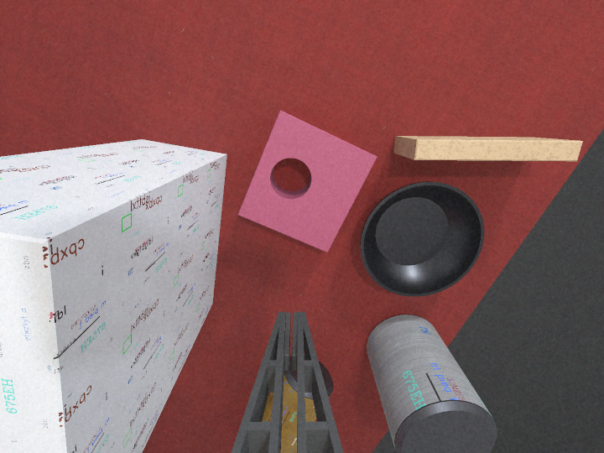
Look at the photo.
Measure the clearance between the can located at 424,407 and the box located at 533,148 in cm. Around 15.7 cm
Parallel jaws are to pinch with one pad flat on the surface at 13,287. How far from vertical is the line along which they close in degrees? Around 0 degrees
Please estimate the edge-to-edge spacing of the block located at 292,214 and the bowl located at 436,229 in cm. Around 1.6 cm
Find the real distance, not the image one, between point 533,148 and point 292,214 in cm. Around 17.6 cm
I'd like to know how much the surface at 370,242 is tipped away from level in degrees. Around 49 degrees
